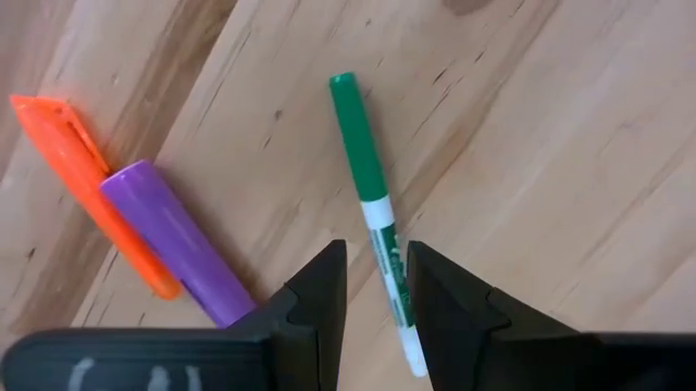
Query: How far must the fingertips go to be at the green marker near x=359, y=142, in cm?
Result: Approximately 4.2 centimetres.
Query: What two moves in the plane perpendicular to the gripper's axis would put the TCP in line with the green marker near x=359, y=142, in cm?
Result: 0.7 centimetres left, 3.2 centimetres up.
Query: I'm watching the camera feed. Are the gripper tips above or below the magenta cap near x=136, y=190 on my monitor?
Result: Below.
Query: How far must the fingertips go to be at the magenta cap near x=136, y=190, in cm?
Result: Approximately 8.4 centimetres.
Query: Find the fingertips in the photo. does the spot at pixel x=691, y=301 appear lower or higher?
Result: Lower.
